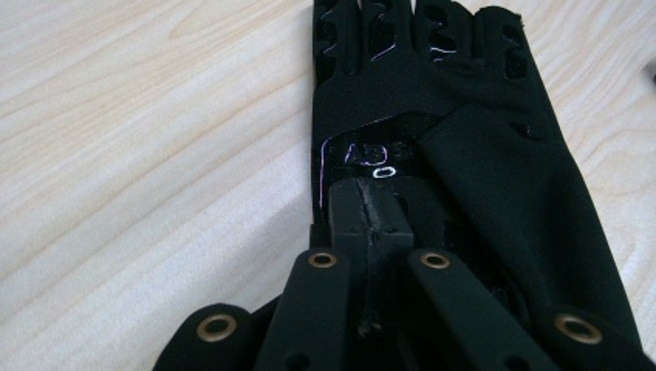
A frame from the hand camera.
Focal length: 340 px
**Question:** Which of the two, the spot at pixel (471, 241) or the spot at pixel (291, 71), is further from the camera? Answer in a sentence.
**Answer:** Between the spot at pixel (471, 241) and the spot at pixel (291, 71), the one lying at greater depth is the spot at pixel (291, 71).

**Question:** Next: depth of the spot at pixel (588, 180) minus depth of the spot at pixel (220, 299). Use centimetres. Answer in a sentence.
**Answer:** With the spot at pixel (220, 299) set to zero depth, the spot at pixel (588, 180) sits at 3.0 cm.

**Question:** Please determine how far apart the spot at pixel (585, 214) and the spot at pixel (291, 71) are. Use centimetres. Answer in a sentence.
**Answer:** The spot at pixel (291, 71) lies at a distance from the spot at pixel (585, 214) of about 12.0 cm.

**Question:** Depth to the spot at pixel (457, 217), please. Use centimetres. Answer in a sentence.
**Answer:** The spot at pixel (457, 217) is at a depth of 10.3 cm.

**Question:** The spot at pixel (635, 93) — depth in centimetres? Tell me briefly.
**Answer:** The spot at pixel (635, 93) sits 15.8 cm from the camera.

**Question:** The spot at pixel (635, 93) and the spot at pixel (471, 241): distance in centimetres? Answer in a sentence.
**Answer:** The actual distance between the spot at pixel (635, 93) and the spot at pixel (471, 241) is close to 13.3 cm.

